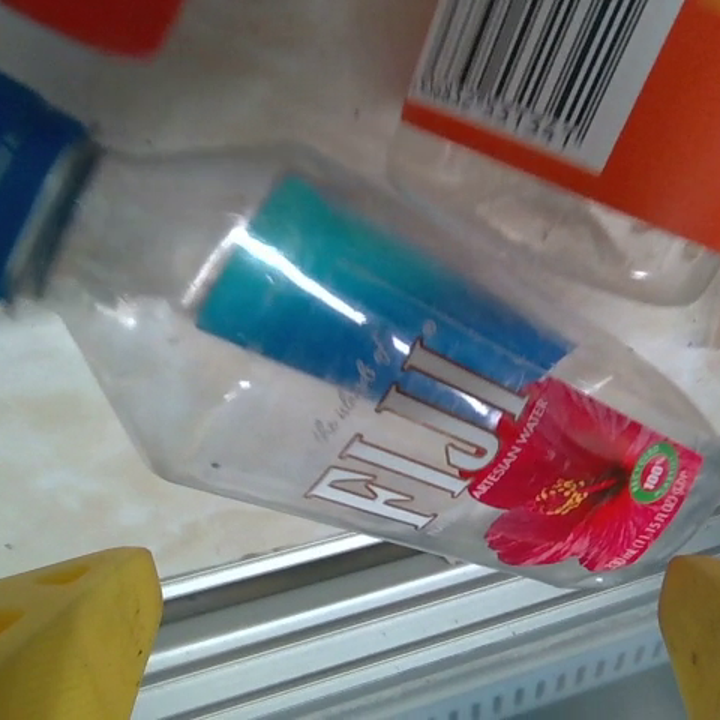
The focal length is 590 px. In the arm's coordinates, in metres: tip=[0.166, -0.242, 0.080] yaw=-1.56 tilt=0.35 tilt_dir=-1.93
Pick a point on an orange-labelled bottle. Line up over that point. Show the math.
Orange-labelled bottle: pixel (641, 120)
Going straight down, the gripper lands at: (390, 529)
Offset right in the picture ≈ 0.030 m
Offset up in the picture ≈ 0.067 m
Picture right, in the arm's axes = (cos(yaw), sin(yaw)) = (cos(-1.56), sin(-1.56)) = (0.011, -1.000)
Picture up, in the arm's axes = (-sin(yaw), cos(yaw)) = (1.000, 0.011)
Move = offset right × picture right + offset up × picture up = 0.030 × (0.011, -1.000) + 0.067 × (1.000, 0.011) = (0.067, -0.029) m
Goal = tip + move = (0.166, -0.242) + (0.067, -0.029) = (0.233, -0.271) m
Distance to move = √(0.067² + (-0.029)²) = 0.073 m
Lined up already (within 0.02 m)? 0.073 ≥ 0.02, so no
